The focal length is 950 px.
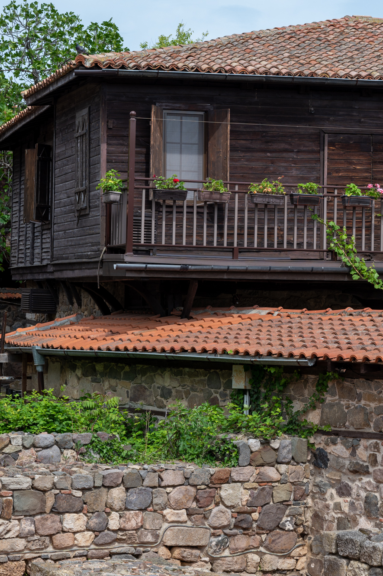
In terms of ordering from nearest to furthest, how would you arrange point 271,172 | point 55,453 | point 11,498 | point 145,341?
point 11,498
point 55,453
point 145,341
point 271,172

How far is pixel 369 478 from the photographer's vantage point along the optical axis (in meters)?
10.3

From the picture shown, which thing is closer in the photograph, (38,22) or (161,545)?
(161,545)

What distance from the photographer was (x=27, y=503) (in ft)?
28.0

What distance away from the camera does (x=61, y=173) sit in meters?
18.4

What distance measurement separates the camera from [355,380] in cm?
1061

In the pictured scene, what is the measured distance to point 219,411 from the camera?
1133 cm

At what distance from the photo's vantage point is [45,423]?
10.8 meters

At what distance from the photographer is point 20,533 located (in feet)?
28.0

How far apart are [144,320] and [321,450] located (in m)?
5.79

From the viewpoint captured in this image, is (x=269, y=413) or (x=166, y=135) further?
(x=166, y=135)

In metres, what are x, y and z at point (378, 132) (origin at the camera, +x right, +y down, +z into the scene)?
(3.33, -2.77, 17.00)

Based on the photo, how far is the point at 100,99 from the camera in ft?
52.4

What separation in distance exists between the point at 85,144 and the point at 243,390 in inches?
264

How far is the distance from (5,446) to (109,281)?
21.6ft

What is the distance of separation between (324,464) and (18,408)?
11.7 ft

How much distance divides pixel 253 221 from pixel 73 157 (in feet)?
13.1

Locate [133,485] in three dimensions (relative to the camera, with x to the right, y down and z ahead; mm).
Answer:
(-560, 1894, 9070)

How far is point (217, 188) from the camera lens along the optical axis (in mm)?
15228

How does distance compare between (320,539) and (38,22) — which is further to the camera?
(38,22)

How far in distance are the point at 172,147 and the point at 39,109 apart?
4067 millimetres

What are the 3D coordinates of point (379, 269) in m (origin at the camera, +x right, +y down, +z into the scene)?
(3.08, -0.30, 15.66)

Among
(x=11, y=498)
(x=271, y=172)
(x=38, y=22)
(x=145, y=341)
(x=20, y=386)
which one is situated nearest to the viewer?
(x=11, y=498)
